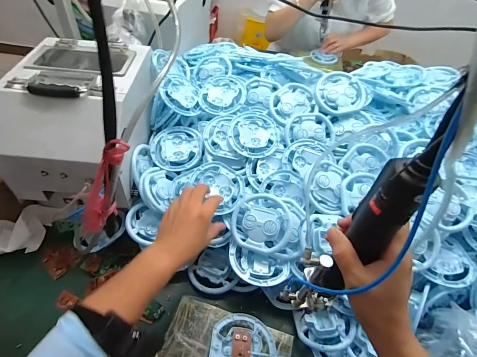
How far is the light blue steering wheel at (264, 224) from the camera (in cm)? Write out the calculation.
Endpoints: (230, 225), (292, 225)
Real span: about 10.8 cm
Span in pixels = 292 - 230 = 62 px
Focal length: about 290 px
Distance = focal length * real span / span in pixels = 290 * 10.8 / 62 = 50.5 cm
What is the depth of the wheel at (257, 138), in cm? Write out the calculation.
Endpoints: (227, 135), (279, 135)
Real span: about 10.7 cm
Span in pixels = 279 - 227 = 52 px
Distance = focal length * real span / span in pixels = 290 * 10.7 / 52 = 59.7 cm
